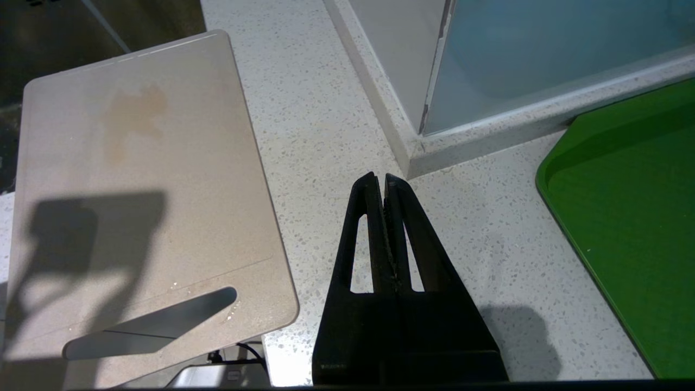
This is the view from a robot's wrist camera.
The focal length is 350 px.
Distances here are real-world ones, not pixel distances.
The segment joining the spot at (345, 44) and the spot at (433, 196) has a length of twenty-two centimetres.
The segment joining the spot at (409, 31) and the spot at (263, 175) has a length of nineteen centimetres.
The segment joining the spot at (541, 78) and the spot at (175, 257) has a length of thirty-seven centimetres.
The spot at (175, 257) has a depth from the camera of thirty-two centimetres.
Looking at the spot at (433, 196) and the spot at (409, 31), the one further back is the spot at (433, 196).
The spot at (541, 78) appears at a camera distance of thirty-one centimetres.
